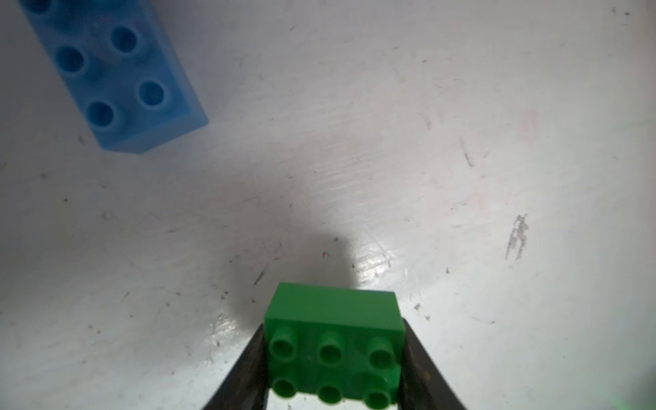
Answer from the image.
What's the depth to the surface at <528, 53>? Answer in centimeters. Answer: 12.1 centimeters
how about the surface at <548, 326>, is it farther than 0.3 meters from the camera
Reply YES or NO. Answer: NO
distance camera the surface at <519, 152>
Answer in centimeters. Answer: 12.7 centimeters
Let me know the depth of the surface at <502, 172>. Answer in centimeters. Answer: 12.7 centimeters
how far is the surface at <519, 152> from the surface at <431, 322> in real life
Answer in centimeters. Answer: 10.1 centimeters
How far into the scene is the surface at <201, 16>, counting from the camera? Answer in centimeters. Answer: 9.2 centimeters
